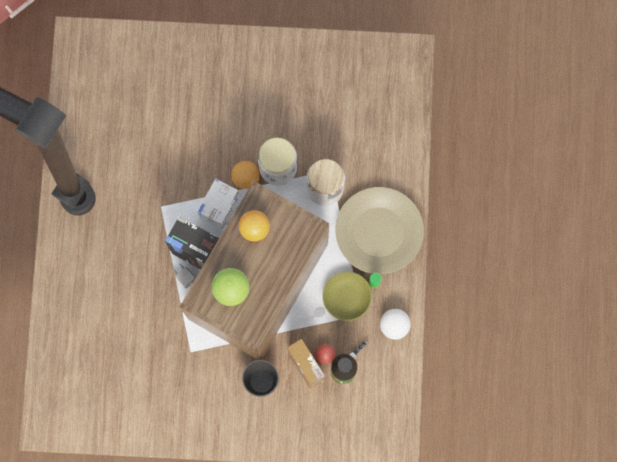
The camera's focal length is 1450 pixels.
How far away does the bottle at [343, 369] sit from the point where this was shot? approx. 3.06 m
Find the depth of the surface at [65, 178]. approx. 2.91 m
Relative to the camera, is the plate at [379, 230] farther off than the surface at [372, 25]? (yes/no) no
